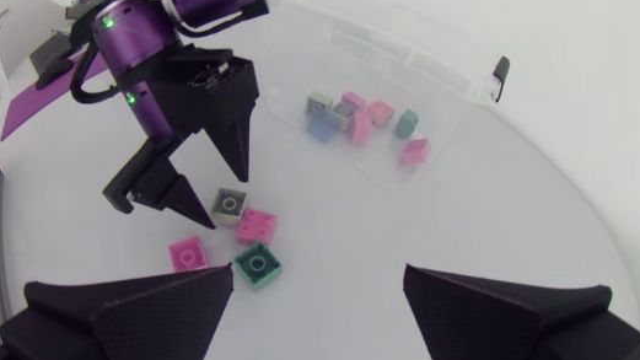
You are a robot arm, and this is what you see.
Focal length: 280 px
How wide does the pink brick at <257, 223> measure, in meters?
Close to 0.033m.
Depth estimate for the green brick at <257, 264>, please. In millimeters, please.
The camera is 241mm from the green brick at <257, 264>.
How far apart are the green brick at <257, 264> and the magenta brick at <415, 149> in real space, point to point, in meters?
Straight line: 0.193m.
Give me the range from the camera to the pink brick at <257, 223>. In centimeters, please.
I'd say 26.1cm.
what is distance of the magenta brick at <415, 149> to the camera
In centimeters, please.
Depth: 27.4cm.
